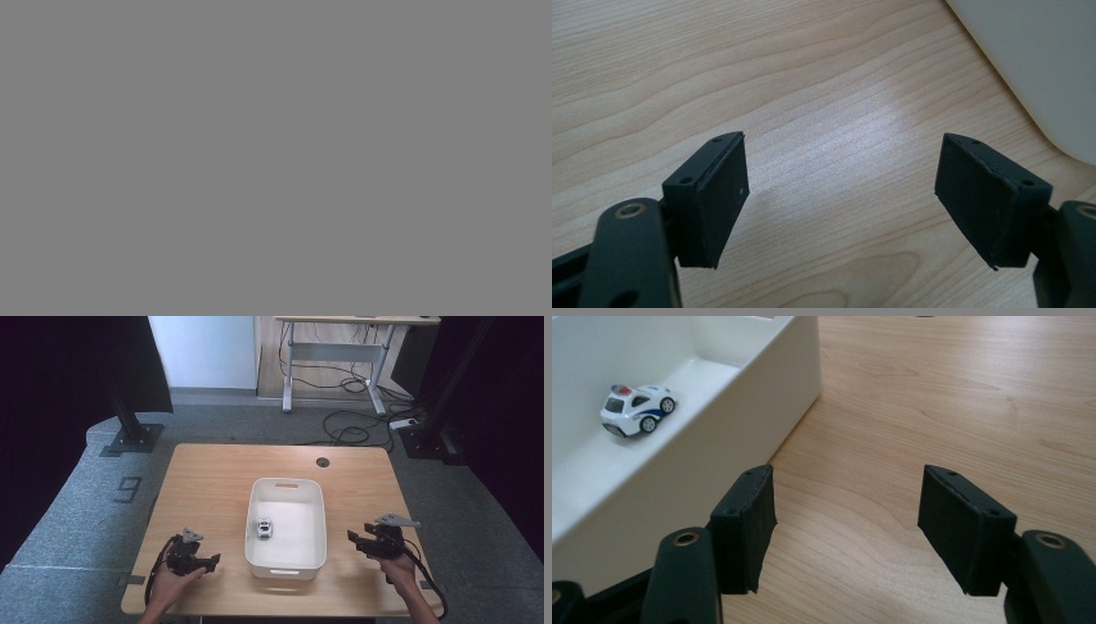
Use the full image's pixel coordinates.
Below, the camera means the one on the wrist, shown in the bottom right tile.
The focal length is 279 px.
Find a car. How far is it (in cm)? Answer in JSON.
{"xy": [636, 410], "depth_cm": 24.7}
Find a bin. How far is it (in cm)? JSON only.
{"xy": [743, 411], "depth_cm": 16.5}
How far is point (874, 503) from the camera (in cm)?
19.7
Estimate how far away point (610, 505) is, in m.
0.115
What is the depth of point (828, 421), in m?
0.249
